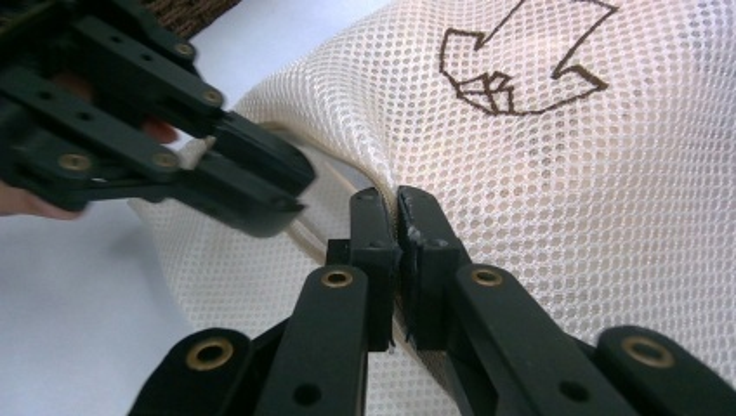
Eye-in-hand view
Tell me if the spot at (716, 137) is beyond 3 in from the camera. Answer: yes
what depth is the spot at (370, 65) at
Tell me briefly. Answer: Maybe 5.7 in.
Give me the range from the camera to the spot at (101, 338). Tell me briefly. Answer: Roughly 7.7 in from the viewpoint.
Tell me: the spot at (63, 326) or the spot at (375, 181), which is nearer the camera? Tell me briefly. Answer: Pretty sure it's the spot at (375, 181).
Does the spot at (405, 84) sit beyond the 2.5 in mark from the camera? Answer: yes
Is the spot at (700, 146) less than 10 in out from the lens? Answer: yes
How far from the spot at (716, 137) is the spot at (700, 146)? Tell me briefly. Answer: ~0.3 in
